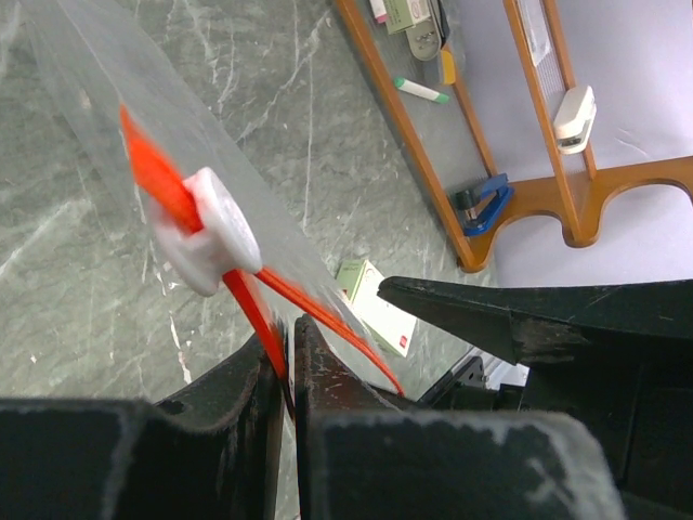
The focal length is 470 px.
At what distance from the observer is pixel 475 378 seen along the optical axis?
709 mm

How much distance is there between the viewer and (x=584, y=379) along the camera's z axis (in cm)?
17.7

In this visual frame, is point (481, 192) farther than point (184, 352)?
Yes

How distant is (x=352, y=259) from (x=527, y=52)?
26.9 centimetres

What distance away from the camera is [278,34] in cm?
43.0

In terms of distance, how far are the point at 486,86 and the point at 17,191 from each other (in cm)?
69.5

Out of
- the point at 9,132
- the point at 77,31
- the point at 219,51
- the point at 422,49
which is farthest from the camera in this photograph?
the point at 422,49

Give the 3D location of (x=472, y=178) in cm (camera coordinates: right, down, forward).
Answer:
(18.9, -12.3, 72.3)

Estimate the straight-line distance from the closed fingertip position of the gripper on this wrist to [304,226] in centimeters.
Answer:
30.4

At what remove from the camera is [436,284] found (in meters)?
0.177

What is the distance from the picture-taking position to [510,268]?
864 millimetres

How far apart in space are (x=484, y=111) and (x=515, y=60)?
0.277ft

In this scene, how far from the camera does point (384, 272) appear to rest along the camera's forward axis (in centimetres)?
55.0

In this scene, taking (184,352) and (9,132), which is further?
(184,352)

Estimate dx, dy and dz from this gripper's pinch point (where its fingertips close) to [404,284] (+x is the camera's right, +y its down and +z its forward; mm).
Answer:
(40, -9, 33)

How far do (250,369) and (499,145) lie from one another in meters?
0.763

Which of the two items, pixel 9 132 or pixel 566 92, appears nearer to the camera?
pixel 9 132

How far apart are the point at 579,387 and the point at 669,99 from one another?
0.650 m

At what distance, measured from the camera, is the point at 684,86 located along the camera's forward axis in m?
0.647

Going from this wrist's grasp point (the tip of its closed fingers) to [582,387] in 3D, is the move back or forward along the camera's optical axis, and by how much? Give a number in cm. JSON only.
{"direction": "forward", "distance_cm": 2.8}

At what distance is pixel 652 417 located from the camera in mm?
151

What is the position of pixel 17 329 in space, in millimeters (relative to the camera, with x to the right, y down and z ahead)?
(-190, 40, 254)

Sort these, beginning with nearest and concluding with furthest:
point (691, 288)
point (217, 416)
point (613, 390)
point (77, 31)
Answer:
point (217, 416) < point (691, 288) < point (613, 390) < point (77, 31)

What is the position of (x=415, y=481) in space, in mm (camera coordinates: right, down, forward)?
(5, 15, 32)

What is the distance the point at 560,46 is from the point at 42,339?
62.0cm

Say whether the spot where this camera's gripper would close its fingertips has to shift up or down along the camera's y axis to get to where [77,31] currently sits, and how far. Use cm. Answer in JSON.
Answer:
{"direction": "up", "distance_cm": 16.6}

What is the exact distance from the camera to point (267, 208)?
16.01 inches
